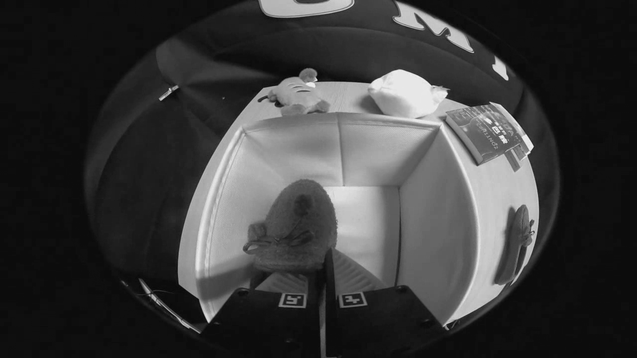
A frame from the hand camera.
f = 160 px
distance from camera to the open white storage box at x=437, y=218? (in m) ~0.12 metres
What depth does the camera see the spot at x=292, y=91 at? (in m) ~0.34 metres
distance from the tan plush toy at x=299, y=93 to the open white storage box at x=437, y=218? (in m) ~0.39 metres
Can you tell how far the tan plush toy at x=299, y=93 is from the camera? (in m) ~0.33 metres
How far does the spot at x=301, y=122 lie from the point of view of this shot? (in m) ~0.14 metres
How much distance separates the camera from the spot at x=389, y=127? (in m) ~0.13 metres
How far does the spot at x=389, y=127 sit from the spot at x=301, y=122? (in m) ~0.08 metres
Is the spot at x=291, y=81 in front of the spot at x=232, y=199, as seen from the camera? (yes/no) no
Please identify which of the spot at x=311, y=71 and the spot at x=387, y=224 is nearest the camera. the spot at x=387, y=224
